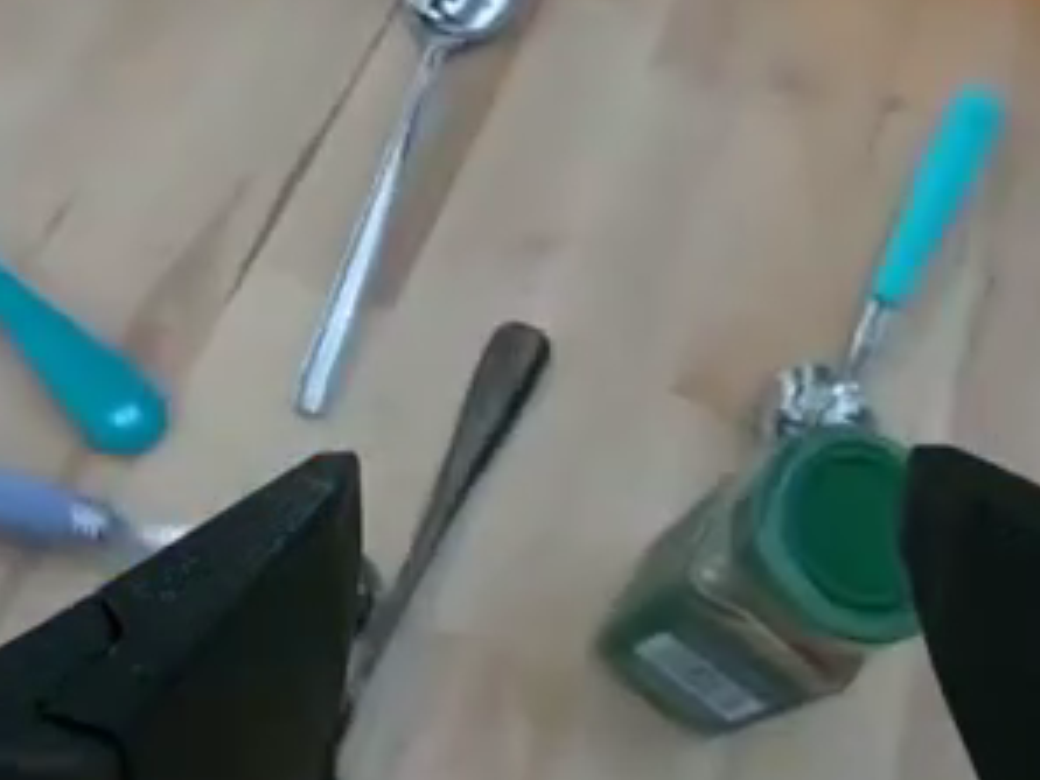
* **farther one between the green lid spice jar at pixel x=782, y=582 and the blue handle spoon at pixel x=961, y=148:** The blue handle spoon
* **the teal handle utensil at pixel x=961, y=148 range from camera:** 408 millimetres
